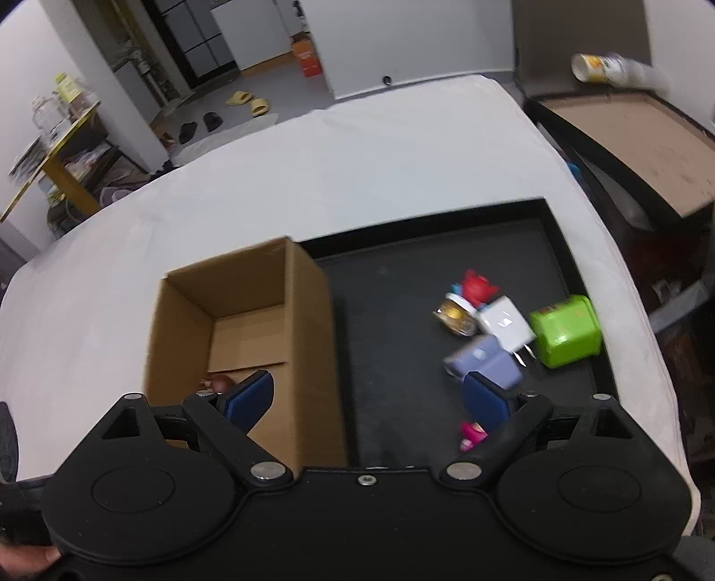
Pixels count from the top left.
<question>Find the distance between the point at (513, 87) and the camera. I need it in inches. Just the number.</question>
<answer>48.1</answer>
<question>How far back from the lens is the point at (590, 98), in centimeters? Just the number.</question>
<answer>44.6</answer>
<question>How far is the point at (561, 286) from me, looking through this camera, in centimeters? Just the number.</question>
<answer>27.9</answer>
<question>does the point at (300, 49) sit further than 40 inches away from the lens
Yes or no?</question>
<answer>yes</answer>
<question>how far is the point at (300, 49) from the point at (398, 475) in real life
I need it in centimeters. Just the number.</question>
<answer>212.9</answer>
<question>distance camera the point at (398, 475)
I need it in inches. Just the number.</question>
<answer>2.2</answer>
